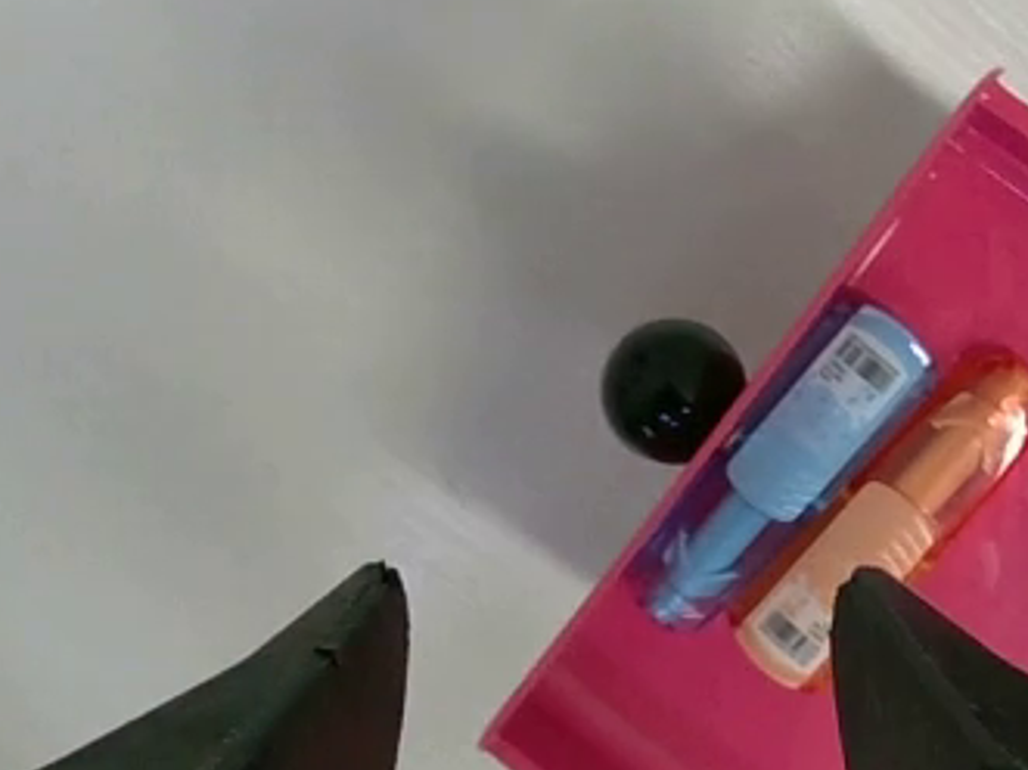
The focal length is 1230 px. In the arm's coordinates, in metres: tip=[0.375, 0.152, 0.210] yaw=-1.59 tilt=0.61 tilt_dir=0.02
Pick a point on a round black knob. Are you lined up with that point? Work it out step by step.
Round black knob: pixel (672, 380)
Going straight down, the gripper lands at: (639, 392)
Offset right in the picture ≈ 0.007 m
Offset up in the picture ≈ 0.003 m
Picture right, in the arm's axes = (cos(yaw), sin(yaw)) = (cos(-1.59), sin(-1.59)) = (-0.019, -1.000)
Picture up, in the arm's axes = (-sin(yaw), cos(yaw)) = (1.000, -0.019)
Move = offset right × picture right + offset up × picture up = 0.007 × (-0.019, -1.000) + 0.003 × (1.000, -0.019) = (0.003, -0.007) m
Goal = tip + move = (0.375, 0.152) + (0.003, -0.007) = (0.378, 0.145) m
Distance to move = √(0.003² + (-0.007)²) = 0.008 m
Lined up (within 0.02 m)? 0.008 < 0.02, so yes
